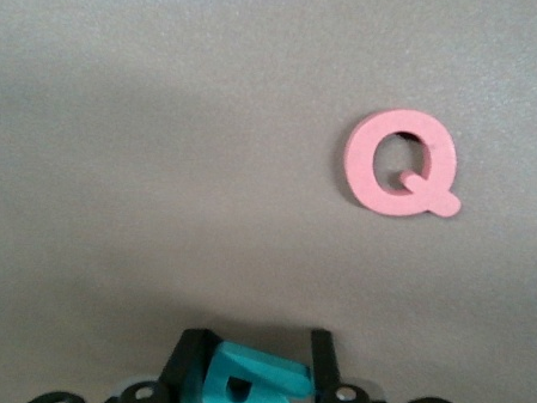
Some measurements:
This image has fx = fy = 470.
Question: Planning a pinch grasp: is the pink letter at (427, 194) narrower than the 80 millimetres finger gap? Yes or no?
Answer: Yes.

Question: How far back from the lens is the pink letter at (427, 194) (millimeters)? Leave out the unit.
Answer: 139

